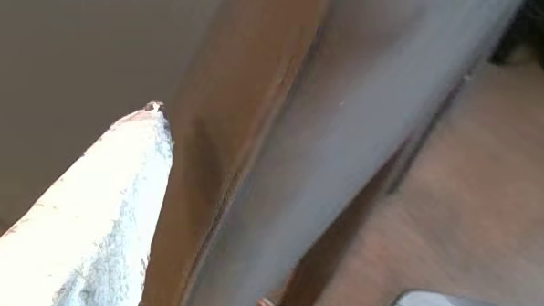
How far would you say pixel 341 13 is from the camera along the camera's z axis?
0.398ft

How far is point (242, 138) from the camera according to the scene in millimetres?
141

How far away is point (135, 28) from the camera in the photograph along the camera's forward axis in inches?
16.24

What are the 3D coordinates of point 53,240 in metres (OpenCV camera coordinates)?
(-0.034, 0.014, 0.098)

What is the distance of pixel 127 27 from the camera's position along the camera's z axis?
410mm

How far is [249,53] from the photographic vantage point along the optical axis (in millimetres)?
134

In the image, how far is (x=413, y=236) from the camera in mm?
1164

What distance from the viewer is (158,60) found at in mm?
400

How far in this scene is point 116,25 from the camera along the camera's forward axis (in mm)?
409

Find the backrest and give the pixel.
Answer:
(345, 48)
